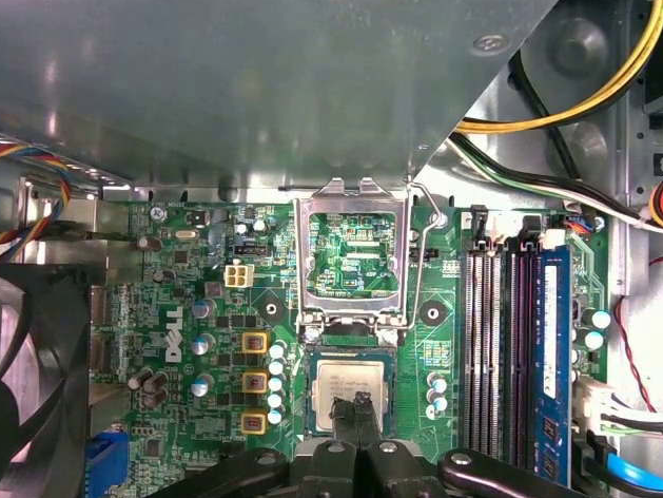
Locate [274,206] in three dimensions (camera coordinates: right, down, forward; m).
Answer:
(-0.027, -0.020, 0.198)

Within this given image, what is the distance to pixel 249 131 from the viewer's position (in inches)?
4.66

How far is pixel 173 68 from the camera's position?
0.08 metres

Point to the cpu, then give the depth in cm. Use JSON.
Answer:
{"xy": [349, 382], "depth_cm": 18.6}

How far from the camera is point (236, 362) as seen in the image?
0.639ft

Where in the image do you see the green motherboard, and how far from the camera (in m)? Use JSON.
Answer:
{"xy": [182, 311], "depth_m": 0.197}

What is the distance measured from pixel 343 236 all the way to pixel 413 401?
0.08 metres

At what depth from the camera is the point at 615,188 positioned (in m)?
0.20

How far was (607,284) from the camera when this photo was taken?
19.1 centimetres

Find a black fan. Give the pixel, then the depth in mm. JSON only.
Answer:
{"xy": [25, 386], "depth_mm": 128}

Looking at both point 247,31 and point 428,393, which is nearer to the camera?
point 247,31

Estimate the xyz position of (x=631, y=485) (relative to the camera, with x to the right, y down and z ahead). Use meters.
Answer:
(0.114, 0.090, 0.156)

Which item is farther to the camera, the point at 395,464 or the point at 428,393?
the point at 428,393

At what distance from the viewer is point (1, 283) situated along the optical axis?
116mm

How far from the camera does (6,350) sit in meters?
0.12

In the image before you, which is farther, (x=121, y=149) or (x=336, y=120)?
(x=121, y=149)

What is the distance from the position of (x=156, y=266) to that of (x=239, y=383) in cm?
6.8

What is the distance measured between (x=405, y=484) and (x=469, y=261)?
0.12m

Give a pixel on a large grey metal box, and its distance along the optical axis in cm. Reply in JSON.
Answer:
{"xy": [257, 79], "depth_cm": 8.4}

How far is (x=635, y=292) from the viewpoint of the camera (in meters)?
0.20

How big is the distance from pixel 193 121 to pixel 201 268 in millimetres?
101
